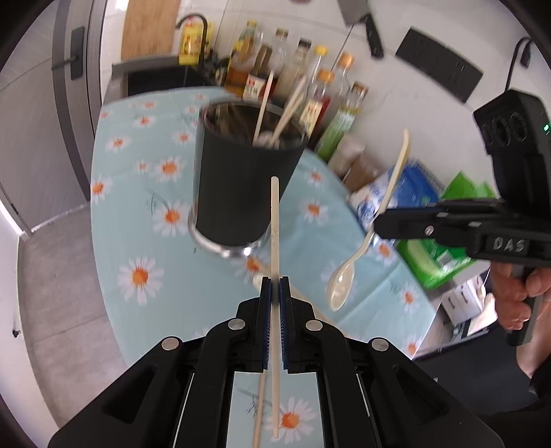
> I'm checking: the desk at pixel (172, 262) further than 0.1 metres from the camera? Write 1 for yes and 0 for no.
1
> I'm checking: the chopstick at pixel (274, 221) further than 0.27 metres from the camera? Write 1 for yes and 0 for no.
0
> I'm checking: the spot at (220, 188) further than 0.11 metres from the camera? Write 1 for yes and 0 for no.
1
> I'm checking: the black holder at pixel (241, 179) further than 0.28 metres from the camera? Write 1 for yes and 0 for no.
0
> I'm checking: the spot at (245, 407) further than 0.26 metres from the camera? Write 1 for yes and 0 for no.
0
